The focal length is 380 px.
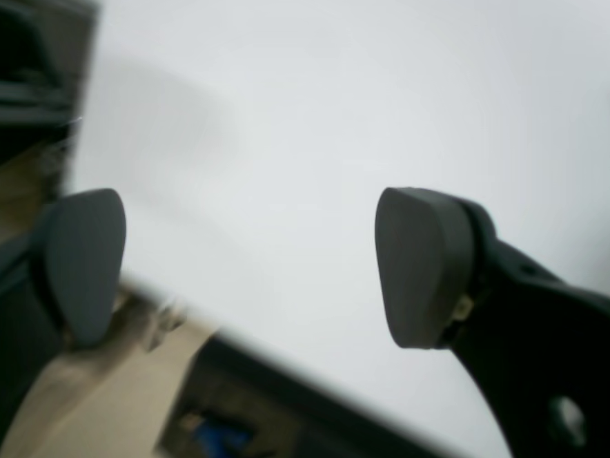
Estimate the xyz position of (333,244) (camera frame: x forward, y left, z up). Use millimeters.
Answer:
(188, -13, -8)

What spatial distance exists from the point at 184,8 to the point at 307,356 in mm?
191

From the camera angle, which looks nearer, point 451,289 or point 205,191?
point 451,289

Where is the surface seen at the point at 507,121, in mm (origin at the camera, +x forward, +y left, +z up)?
(164, -82, 44)

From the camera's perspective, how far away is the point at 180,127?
0.195 metres

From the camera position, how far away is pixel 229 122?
0.189 meters

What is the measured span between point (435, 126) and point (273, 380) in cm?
49.3

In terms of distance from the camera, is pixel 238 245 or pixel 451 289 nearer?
pixel 451 289

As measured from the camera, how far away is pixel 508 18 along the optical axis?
157mm

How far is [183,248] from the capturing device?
0.207 meters

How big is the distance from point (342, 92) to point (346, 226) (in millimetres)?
62

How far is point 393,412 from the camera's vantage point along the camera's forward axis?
19.9 centimetres

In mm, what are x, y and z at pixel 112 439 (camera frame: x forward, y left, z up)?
(761, 419, -459)

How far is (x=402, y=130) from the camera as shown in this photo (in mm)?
173

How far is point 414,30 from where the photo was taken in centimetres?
16.5

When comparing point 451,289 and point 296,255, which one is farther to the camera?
point 296,255

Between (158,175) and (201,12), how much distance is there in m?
0.086

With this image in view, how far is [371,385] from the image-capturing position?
7.81 inches

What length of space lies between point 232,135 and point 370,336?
0.405ft

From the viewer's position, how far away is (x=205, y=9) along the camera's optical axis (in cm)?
18.2

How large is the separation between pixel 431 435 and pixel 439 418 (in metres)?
0.011
